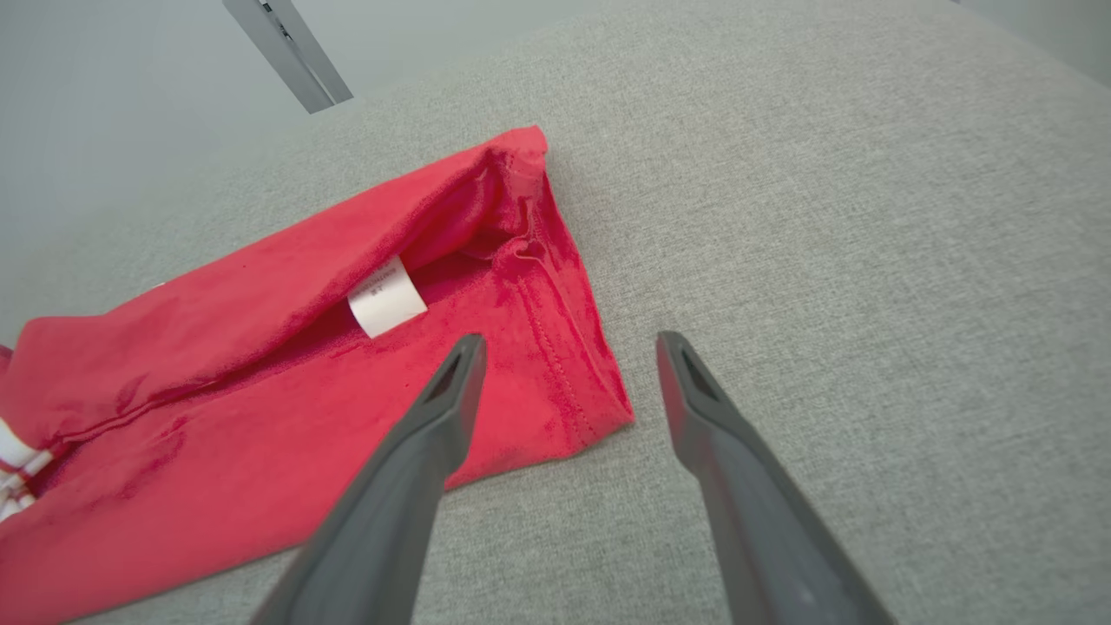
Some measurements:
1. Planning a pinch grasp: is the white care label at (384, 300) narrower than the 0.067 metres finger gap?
Yes.
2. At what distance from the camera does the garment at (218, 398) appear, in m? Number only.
0.192
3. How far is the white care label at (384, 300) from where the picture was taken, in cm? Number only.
18.0
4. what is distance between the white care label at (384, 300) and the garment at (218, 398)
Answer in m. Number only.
0.094
